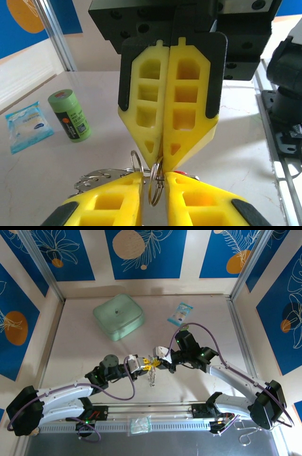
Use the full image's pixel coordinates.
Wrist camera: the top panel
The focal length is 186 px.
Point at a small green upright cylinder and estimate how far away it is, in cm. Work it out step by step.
Location: (70, 115)
Edge pixels: (57, 91), (84, 139)
Size in pixels = √((84 − 57)² + (139 − 91)²) = 55 px
Real size ≈ 11.4 cm
Distance from the camera = focal length × real size ÷ size in pixels = 186 × 11.4 ÷ 55 = 38.6 cm
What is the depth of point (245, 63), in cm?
12.0
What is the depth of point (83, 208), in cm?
6.2
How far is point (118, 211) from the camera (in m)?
0.060
